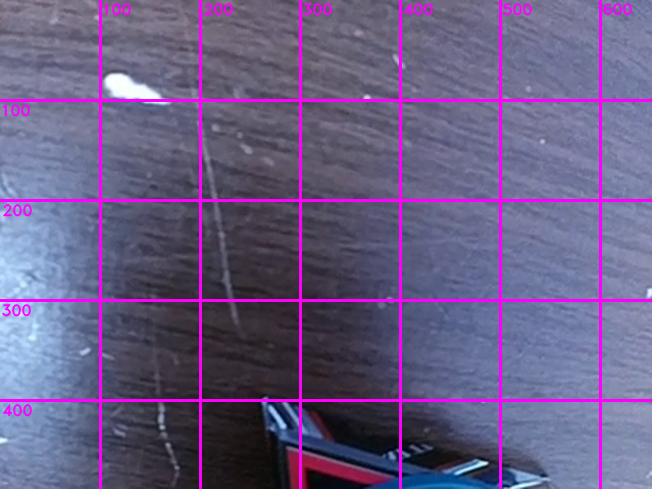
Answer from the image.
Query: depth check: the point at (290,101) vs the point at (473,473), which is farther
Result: The point at (473,473).
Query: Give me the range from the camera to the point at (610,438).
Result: 10.9 cm.
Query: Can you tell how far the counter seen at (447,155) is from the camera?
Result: 8.3 cm.
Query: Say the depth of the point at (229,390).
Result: 8.7 cm.
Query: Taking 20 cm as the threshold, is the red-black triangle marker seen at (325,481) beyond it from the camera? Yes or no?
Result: No.
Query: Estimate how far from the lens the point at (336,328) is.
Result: 8.7 cm.
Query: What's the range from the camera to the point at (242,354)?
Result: 8.5 cm.
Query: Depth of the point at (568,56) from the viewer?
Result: 8.2 cm.
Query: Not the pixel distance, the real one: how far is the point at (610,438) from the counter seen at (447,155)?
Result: 7.8 cm.
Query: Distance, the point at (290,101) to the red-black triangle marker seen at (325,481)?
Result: 5.9 cm.
